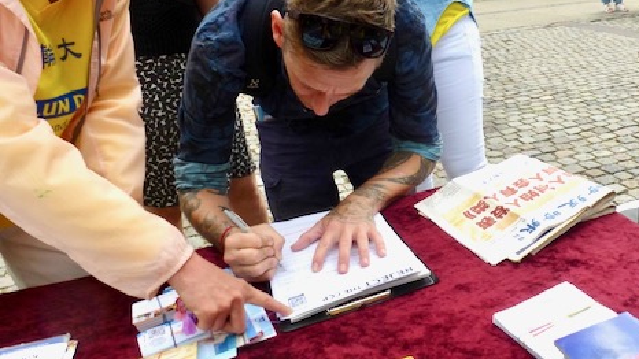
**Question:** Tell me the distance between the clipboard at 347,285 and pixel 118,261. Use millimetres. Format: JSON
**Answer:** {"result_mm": 383}

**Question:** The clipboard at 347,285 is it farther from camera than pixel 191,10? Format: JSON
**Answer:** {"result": false}

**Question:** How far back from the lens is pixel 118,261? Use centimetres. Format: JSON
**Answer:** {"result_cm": 144.0}

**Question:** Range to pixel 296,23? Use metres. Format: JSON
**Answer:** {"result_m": 1.619}

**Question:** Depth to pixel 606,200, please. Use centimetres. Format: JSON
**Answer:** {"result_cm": 175.8}

